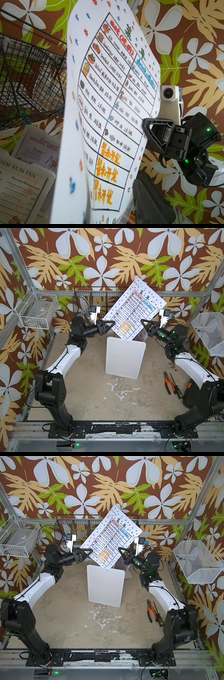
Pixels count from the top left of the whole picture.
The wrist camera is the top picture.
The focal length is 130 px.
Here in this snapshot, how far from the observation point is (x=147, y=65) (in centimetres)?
23.0

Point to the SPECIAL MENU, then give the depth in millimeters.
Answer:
(40,148), 375 millimeters

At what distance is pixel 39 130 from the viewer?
1.217 feet

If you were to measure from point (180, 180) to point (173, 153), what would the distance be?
2.014 feet

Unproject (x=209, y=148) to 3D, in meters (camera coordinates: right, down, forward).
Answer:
(0.489, 0.171, 0.649)

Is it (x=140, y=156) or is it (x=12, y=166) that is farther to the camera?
(x=12, y=166)

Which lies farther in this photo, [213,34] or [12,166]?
[213,34]

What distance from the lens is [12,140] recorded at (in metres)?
0.484

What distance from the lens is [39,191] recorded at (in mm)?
281

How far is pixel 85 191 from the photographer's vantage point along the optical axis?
0.083m

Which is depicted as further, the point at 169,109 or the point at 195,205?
the point at 195,205

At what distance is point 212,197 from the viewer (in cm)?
67.7

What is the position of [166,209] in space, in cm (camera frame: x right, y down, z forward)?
(25.3, 42.6, 60.6)

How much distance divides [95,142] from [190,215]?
0.900 metres

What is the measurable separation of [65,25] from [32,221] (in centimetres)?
48.9

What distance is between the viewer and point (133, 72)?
20.0 centimetres

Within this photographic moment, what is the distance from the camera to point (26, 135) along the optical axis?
14.43 inches

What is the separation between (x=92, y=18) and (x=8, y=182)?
1.078 feet
